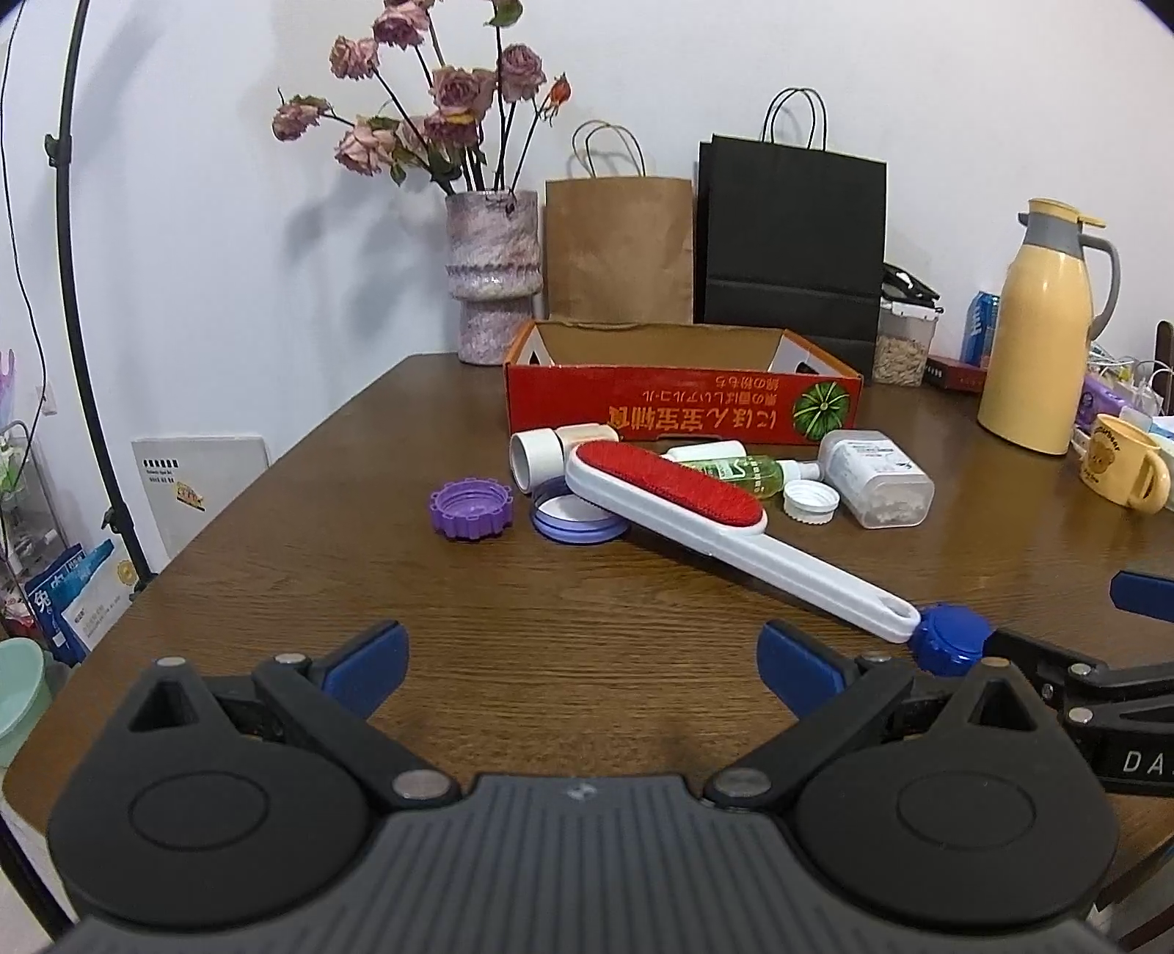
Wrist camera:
Not the length, the width: how wide is the purple cap located at (470, 508)? I need it in mm. Return JSON.
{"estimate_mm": 54}
Pick the nearer of the blue cap located at (952, 634) and the green bottle. Return JSON.
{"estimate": "blue cap"}
how far apart the black bag located at (789, 220) and the green bottle located at (760, 475)
I need it in mm. Return JSON.
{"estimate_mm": 449}
